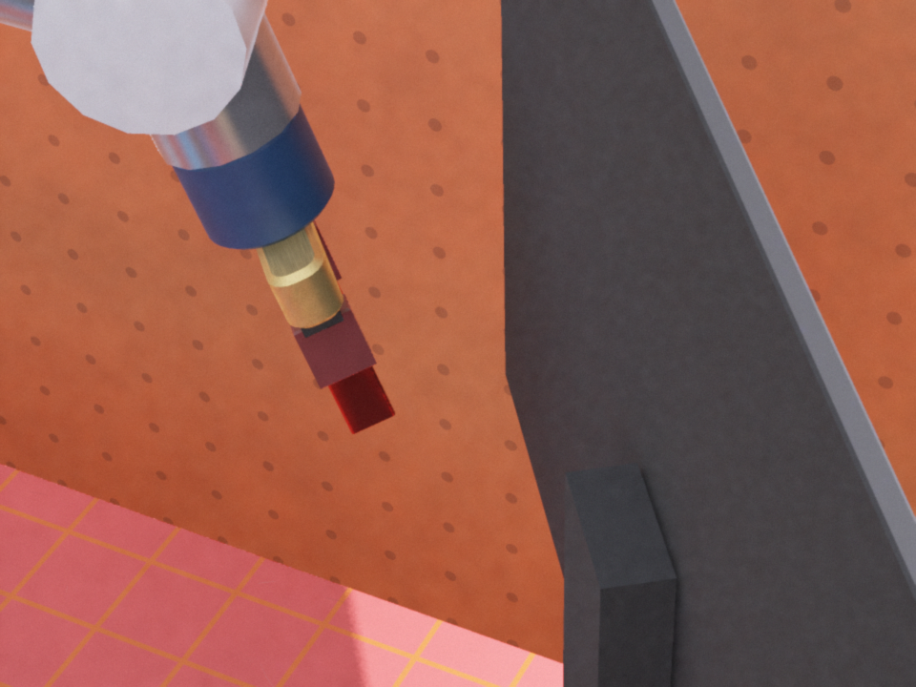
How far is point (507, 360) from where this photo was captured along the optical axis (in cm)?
106.5

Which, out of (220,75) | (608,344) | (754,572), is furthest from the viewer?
(220,75)

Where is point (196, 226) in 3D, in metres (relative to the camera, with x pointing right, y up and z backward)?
(-0.150, 0.067, -1.284)

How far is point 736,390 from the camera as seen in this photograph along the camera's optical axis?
61.5cm

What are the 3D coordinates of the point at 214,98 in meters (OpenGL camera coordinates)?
(-0.097, 0.097, -0.890)

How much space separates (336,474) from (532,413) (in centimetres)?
37.6

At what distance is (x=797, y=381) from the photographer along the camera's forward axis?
0.551 m

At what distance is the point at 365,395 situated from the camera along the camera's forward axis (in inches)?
39.64

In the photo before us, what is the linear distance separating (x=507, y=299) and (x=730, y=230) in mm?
443

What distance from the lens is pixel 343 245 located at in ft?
4.060

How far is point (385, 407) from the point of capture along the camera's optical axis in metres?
1.013

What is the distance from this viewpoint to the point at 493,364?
1239mm

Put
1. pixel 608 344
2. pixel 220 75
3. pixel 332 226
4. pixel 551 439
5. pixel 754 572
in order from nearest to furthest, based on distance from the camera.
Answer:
pixel 754 572, pixel 608 344, pixel 220 75, pixel 551 439, pixel 332 226

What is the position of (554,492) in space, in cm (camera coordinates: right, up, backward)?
(4.2, -6.4, -96.8)

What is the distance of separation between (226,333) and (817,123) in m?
0.427

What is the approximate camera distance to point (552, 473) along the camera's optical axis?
96.7 cm

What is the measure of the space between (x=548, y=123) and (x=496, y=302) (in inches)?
13.81

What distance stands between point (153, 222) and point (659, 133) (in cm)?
67.2

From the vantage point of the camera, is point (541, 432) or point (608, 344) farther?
point (541, 432)

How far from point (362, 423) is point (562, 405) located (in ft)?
0.427

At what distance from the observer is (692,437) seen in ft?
2.227

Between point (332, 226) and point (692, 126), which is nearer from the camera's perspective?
point (692, 126)
